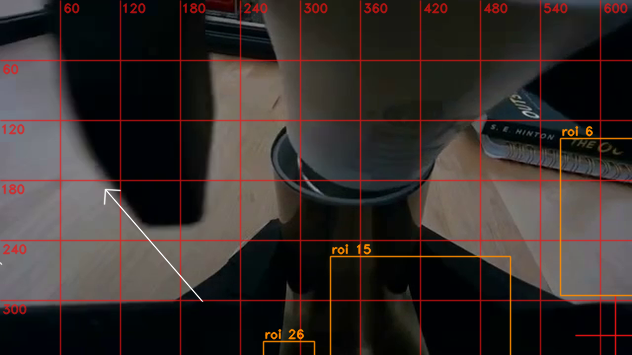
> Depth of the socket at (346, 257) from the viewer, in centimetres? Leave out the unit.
7.8
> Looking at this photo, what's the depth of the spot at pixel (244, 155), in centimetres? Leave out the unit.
21.4
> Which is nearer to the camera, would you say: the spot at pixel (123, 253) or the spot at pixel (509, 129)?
spot at pixel (123, 253)
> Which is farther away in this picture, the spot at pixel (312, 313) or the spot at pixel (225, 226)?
spot at pixel (225, 226)
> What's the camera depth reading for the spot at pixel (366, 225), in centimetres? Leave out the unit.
7.2
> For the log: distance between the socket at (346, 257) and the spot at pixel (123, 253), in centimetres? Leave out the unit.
11.4
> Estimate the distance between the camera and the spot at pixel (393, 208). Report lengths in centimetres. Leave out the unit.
7.0
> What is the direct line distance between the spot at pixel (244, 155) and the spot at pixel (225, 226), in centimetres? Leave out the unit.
6.7
